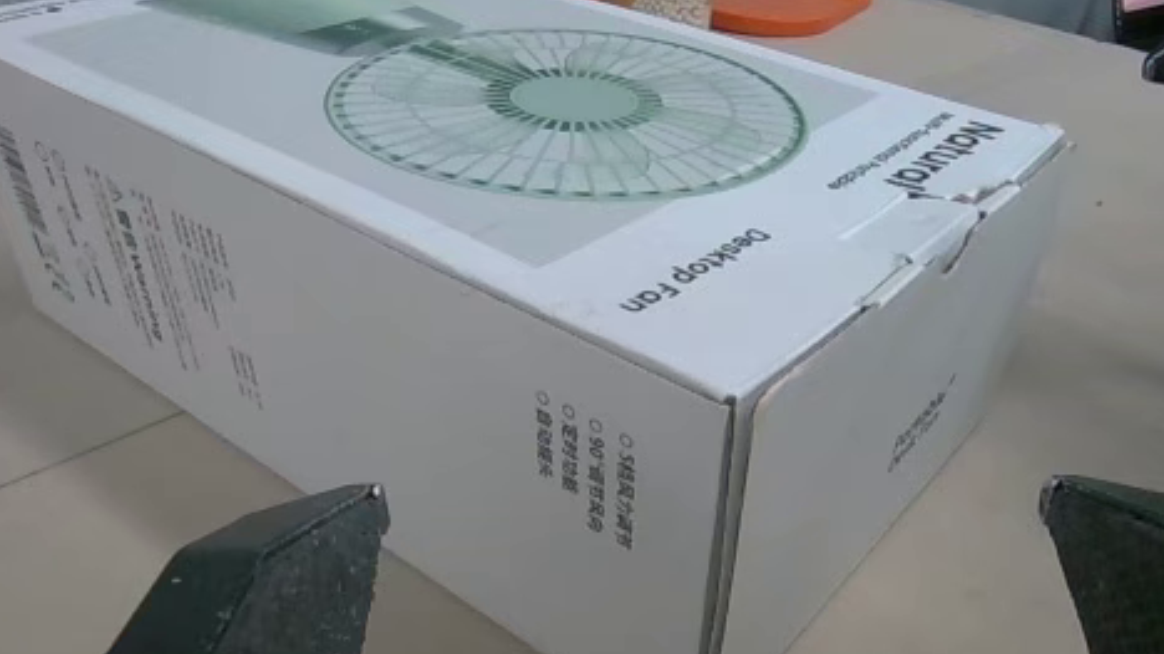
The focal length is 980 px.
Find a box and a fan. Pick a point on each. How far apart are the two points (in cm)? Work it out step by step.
Box: pixel (650, 302), depth ~ 15.8 cm
Fan: pixel (555, 115), depth ~ 21.5 cm
Gap across the image ~ 5.5 cm
Depth gap = 21.5 - 15.8 = 5.7 cm
Straight-line distance = sqrt(gap across the image**2 + depth gap**2) = sqrt(5.5**2 + 5.7**2) = 7.9 cm
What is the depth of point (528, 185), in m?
0.19
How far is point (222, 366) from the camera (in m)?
0.23
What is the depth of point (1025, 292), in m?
0.26
